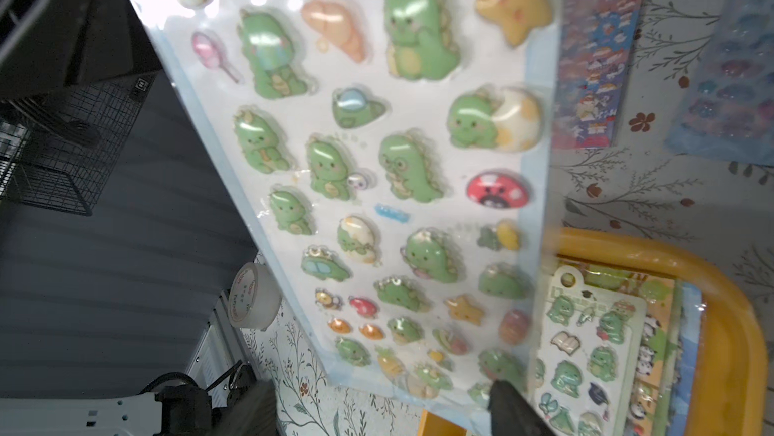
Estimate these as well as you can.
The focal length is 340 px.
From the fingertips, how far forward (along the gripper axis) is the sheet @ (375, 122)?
1.5 centimeters
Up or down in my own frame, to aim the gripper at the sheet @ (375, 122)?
up
